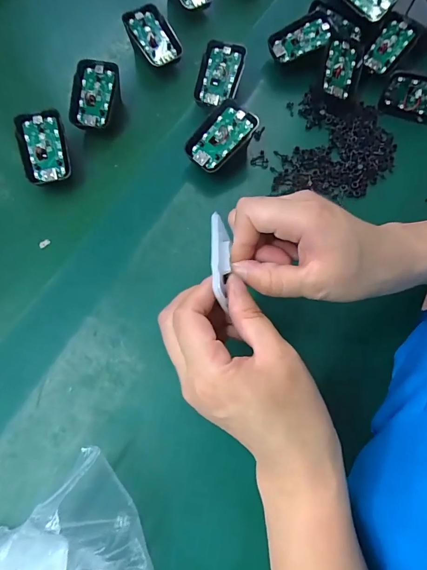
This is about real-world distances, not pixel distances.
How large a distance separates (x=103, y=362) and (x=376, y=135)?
1.165ft

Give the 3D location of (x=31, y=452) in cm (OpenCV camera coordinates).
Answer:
(-13.4, 12.3, 25.8)

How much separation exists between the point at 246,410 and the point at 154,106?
35.7 centimetres

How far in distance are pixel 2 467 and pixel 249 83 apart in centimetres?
42.9

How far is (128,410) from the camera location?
276 mm

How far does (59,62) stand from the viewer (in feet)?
2.318

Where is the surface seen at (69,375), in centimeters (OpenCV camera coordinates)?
(-11.5, 7.2, 27.9)

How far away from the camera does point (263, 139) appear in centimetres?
36.9

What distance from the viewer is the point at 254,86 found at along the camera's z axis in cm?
39.5

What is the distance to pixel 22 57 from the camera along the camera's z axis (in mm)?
684

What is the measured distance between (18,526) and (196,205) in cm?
28.8

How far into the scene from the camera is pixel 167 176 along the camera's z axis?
0.360 meters

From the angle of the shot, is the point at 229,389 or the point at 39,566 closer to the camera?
the point at 229,389

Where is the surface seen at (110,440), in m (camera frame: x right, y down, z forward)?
(-0.078, 0.118, 0.265)

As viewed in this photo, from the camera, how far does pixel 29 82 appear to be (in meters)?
0.720

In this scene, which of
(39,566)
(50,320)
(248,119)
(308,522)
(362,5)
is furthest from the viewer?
(362,5)

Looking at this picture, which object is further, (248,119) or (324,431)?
(248,119)

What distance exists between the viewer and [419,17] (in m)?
0.404

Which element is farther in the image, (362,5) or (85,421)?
(362,5)

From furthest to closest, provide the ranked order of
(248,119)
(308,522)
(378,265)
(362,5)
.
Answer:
(362,5)
(248,119)
(378,265)
(308,522)

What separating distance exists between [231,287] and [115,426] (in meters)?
0.149

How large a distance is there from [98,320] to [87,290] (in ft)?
0.096

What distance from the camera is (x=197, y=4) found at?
42.6 cm
